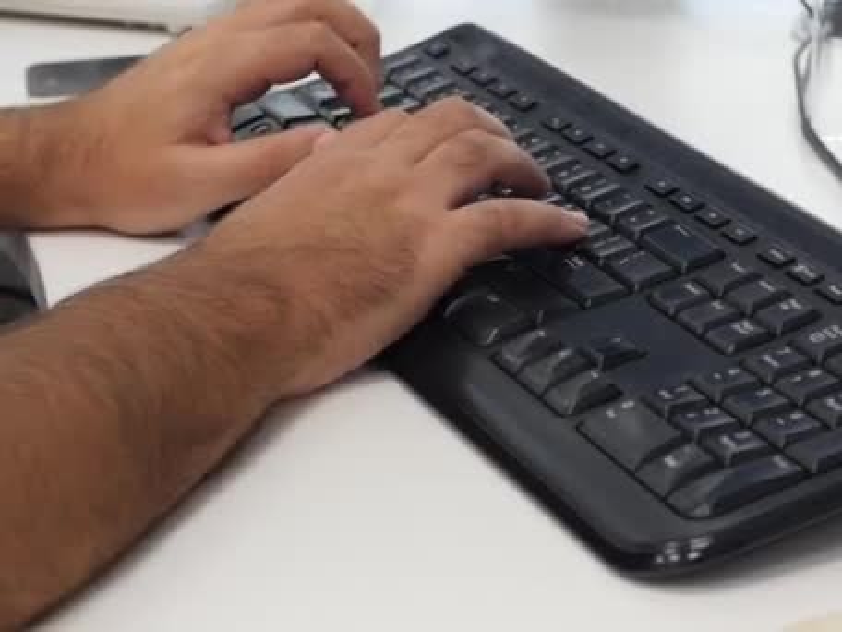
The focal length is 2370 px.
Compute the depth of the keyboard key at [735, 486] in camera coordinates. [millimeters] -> 659 mm
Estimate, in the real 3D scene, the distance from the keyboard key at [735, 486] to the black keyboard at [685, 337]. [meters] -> 0.084 m
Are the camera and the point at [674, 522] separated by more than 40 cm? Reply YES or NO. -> YES
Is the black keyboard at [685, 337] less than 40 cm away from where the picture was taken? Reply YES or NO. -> NO
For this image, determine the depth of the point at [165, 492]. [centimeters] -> 68.0 cm
